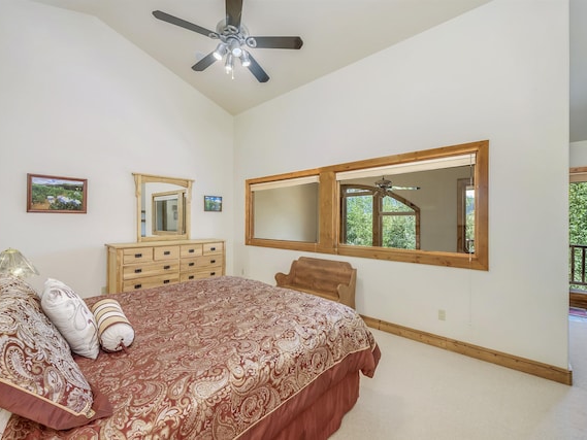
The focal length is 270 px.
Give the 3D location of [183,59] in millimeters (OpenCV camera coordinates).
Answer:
(-1640, -2399, 4034)

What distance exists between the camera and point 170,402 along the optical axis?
0.96 meters

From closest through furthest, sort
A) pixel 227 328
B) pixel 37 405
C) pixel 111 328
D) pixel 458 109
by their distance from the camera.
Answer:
pixel 37 405, pixel 111 328, pixel 227 328, pixel 458 109

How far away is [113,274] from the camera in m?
3.57

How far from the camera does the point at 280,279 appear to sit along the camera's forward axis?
387 centimetres

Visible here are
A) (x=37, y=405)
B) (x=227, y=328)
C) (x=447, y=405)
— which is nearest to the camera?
(x=37, y=405)

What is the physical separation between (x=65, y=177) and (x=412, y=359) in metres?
4.52

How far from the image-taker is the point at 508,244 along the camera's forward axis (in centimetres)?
240

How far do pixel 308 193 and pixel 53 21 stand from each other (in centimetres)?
390

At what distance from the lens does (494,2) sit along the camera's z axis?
2.44 metres

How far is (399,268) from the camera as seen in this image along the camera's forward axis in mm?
3064

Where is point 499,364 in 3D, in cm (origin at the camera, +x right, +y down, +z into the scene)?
(187, 131, 240)

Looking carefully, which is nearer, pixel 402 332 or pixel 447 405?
pixel 447 405

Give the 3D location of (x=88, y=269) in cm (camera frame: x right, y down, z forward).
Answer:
(-274, 66, 364)

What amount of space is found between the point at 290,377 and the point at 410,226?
246 cm

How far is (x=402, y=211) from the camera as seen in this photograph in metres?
3.29

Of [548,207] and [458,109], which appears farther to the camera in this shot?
[458,109]

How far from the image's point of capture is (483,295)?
8.27 ft

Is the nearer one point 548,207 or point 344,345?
point 344,345

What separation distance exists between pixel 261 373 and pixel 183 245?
10.6ft

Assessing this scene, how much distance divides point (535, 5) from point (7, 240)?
5781 mm

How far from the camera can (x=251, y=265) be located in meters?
4.83

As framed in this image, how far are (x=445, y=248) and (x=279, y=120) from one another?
311 cm
